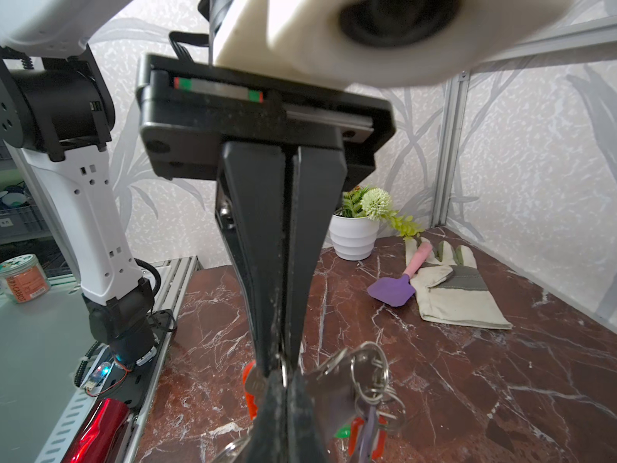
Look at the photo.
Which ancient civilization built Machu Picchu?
The Inca
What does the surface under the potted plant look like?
Reddish-brown marble with pale veins
Could you tell me how far apart the spot at pixel 17,392 and the purple trowel at 392,291 really are?
66.8 centimetres
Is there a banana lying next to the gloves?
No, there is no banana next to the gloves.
How far is the purple trowel at 392,291 from where the picture was taken?
52.9 centimetres
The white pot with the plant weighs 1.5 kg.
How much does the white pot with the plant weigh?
It weighs 1.5 kg.
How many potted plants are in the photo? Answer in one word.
One
Any idea how far the spot at pixel 481,289 is from the spot at 454,288?
4.6 centimetres
